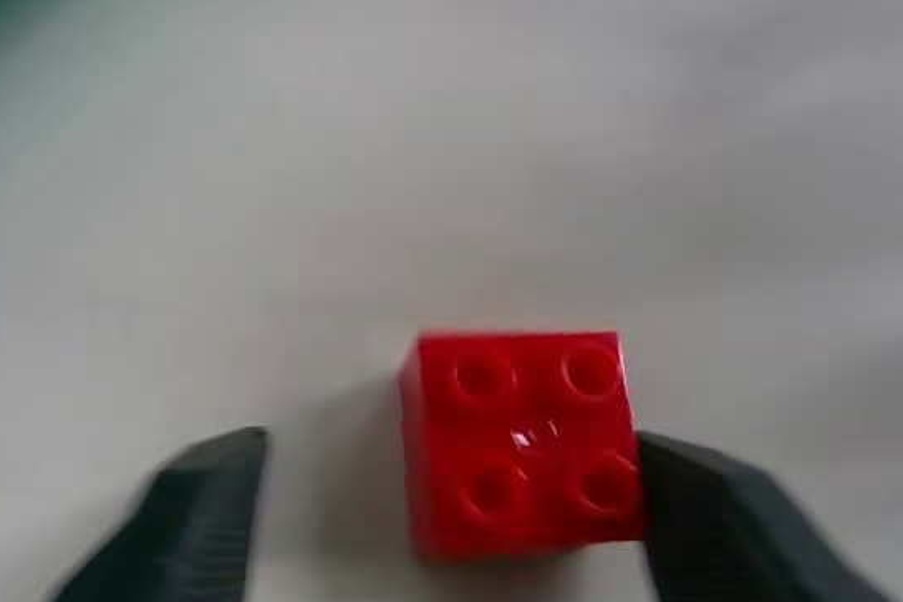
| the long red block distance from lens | 0.093m. |
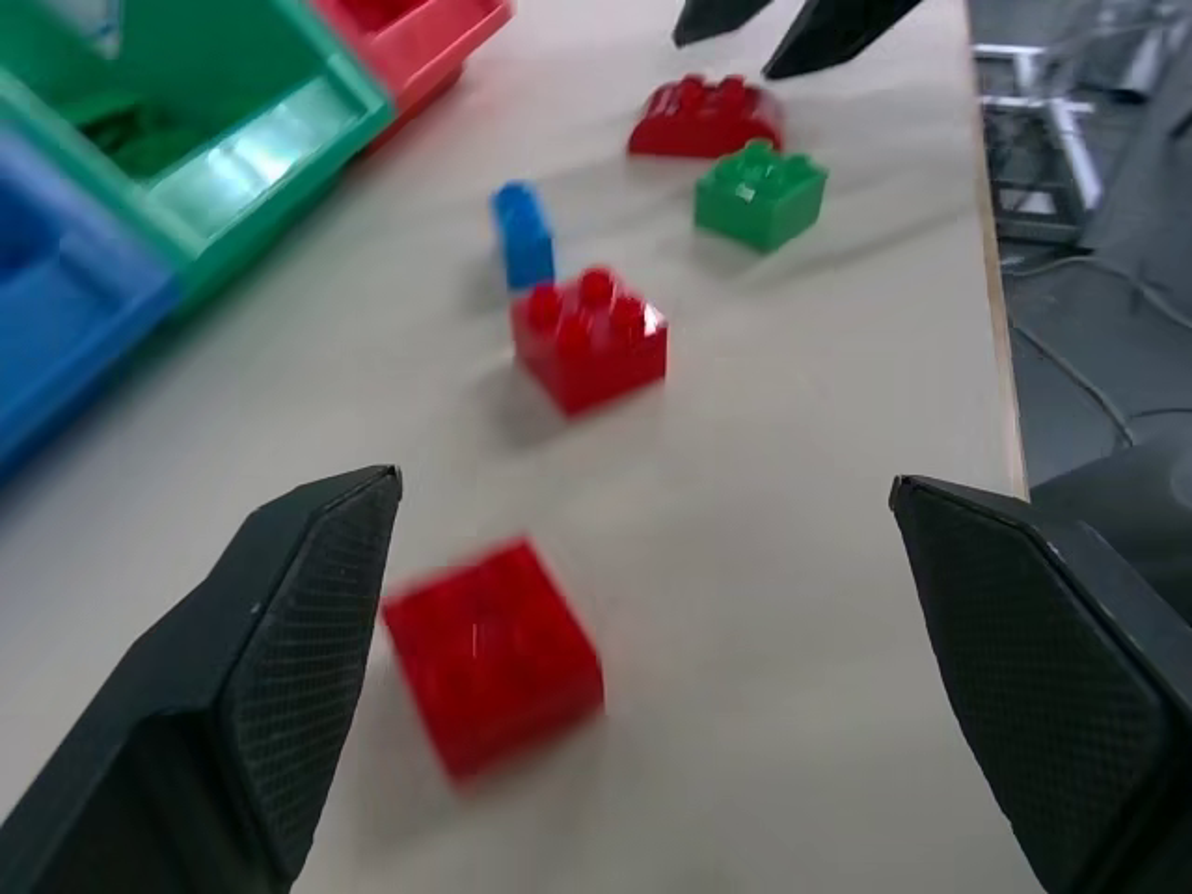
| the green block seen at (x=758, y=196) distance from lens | 0.239m. |
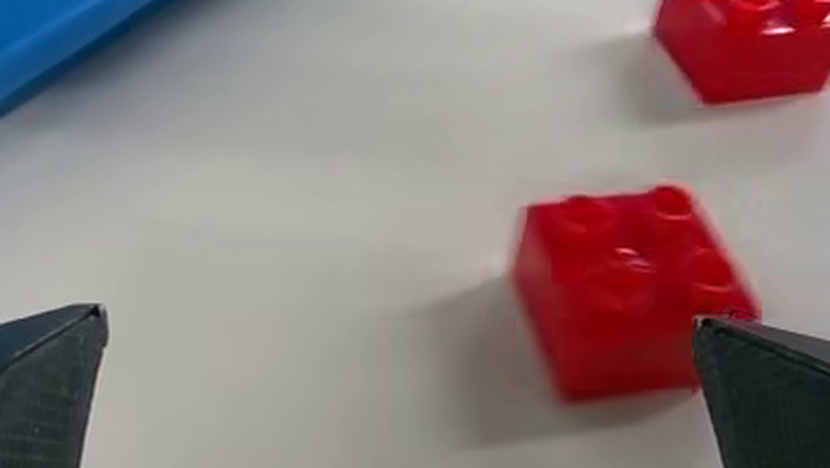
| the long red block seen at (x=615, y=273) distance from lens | 0.146m. |
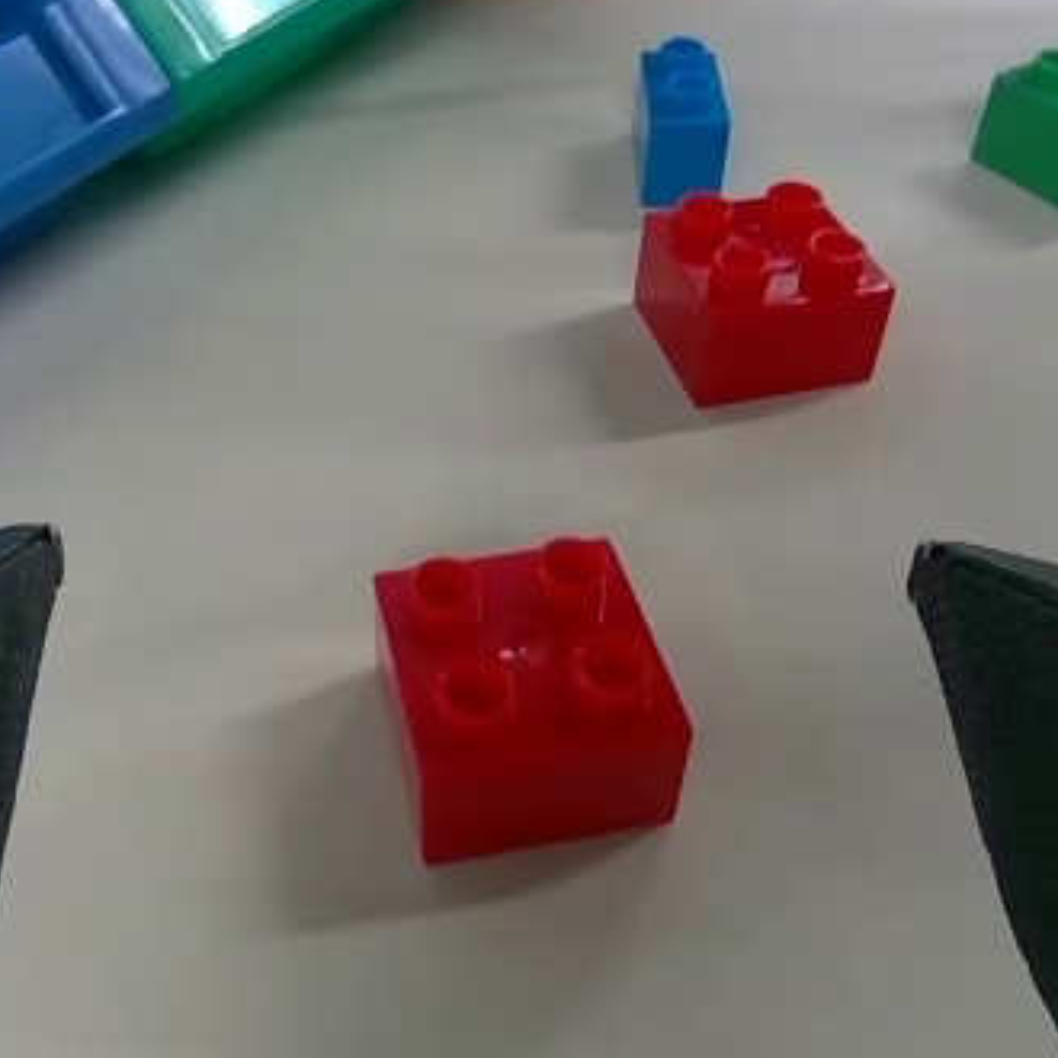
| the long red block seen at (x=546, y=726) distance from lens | 0.146m. |
